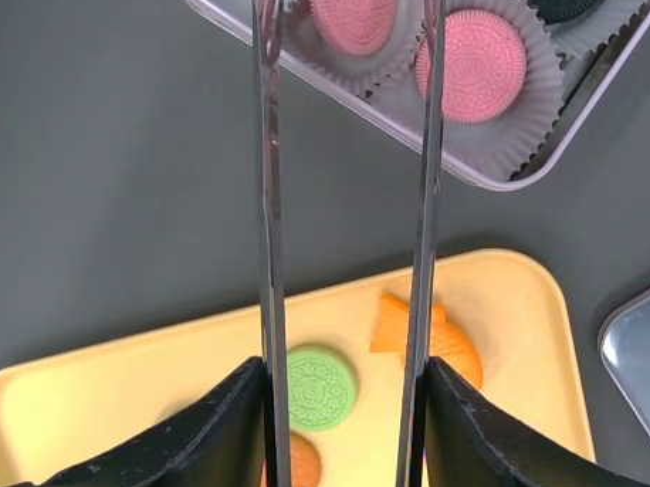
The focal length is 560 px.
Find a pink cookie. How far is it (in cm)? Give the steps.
Position in the image: (483, 47)
Edges: (482, 120), (487, 11)
Apparent size = √((487 − 482)² + (120 − 11)²) = 109 px
True size ≈ 4.2 cm
Depth = focal length × true size / apparent size = 560 × 4.2 / 109 = 21.6 cm
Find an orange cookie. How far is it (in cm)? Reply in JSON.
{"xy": [304, 455], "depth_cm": 28.4}
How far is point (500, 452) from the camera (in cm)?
8.5
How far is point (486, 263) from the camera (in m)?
0.262
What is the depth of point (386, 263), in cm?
26.8
